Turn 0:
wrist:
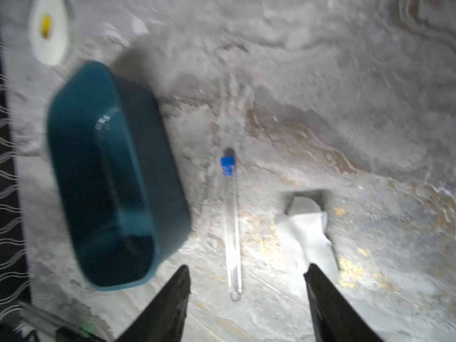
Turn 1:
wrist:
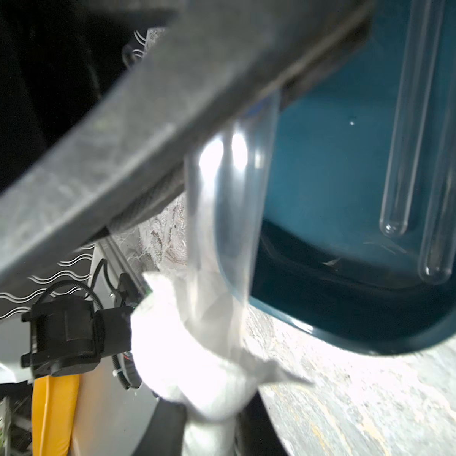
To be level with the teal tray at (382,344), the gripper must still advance 1.3 centimeters.
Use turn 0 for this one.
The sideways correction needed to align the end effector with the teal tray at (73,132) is 26.1 centimeters to the left.
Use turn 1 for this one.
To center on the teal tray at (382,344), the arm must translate right.
